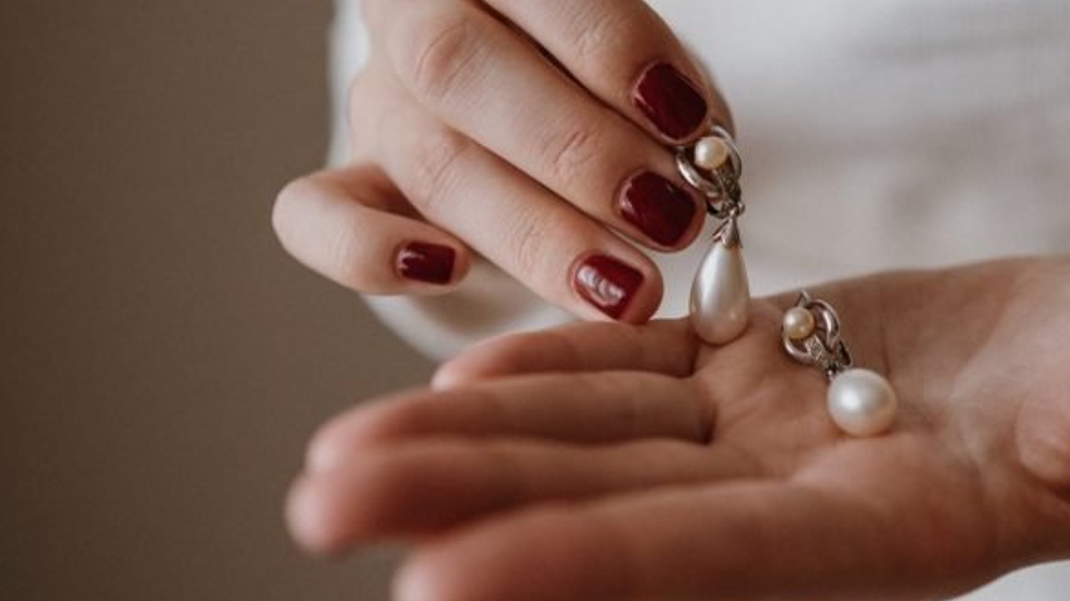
the silver jewelry seen at [723, 243] len:
3.6 centimeters
the silver jewelry seen at [723, 243] camera range:
30.9 centimeters
